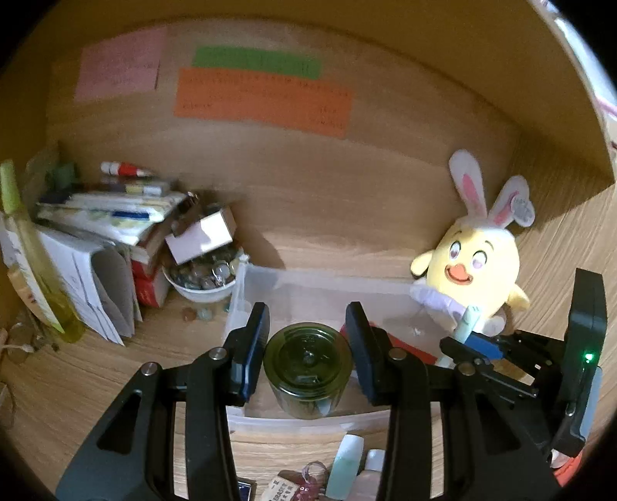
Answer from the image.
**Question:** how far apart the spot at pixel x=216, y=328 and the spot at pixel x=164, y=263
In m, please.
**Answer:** Roughly 0.098 m

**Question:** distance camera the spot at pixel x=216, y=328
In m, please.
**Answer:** Roughly 0.257 m

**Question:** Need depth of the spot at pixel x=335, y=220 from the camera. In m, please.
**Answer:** Roughly 0.331 m

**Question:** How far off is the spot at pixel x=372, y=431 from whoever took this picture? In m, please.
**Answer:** Roughly 0.187 m

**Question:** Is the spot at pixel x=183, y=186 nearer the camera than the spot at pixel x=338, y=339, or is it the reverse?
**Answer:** The spot at pixel x=338, y=339

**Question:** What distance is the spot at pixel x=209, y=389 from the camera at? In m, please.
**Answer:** Roughly 0.056 m

